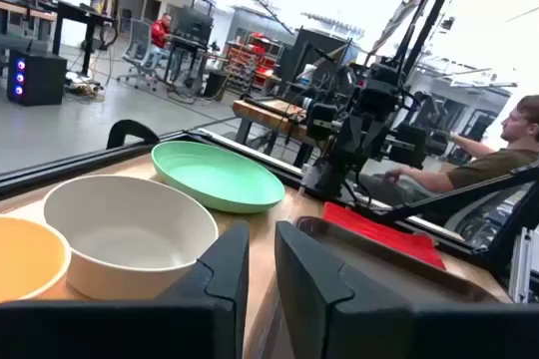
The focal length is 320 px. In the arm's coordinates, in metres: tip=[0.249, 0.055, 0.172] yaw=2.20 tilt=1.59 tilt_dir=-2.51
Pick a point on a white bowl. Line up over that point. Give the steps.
White bowl: at (139, 229)
Going straight down, the gripper lands: below the picture
Offset right in the picture: about -0.082 m
Offset up in the picture: about 0.255 m
Picture right, in the arm's axes = (cos(yaw), sin(yaw)) = (cos(2.20), sin(2.20)) = (-0.589, 0.808)
Picture up, in the arm's axes = (-sin(yaw), cos(yaw)) = (-0.808, -0.589)
Move = offset right * picture right + offset up * picture up = -0.082 * (-0.589, 0.808) + 0.255 * (-0.808, -0.589) = (-0.158, -0.216) m
Target = tip + move = (0.249, 0.055) + (-0.158, -0.216) = (0.091, -0.161) m
Distance to move = sqrt((-0.158)^2 + (-0.216)^2) = 0.268 m
Lined up before the move (within 0.02 m)? 0.268 >= 0.02, so no
